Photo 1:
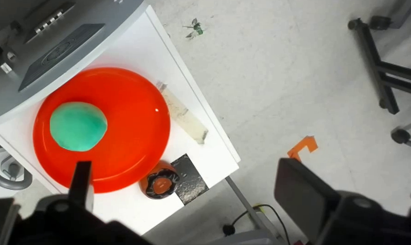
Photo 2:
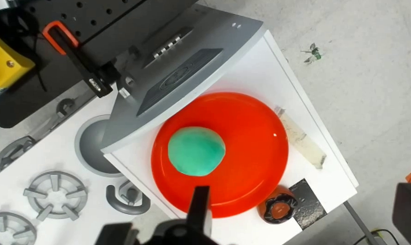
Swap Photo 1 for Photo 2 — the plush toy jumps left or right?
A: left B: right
B
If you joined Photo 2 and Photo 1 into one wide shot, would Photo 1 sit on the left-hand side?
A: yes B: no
B
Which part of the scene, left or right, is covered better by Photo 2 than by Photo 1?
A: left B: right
A
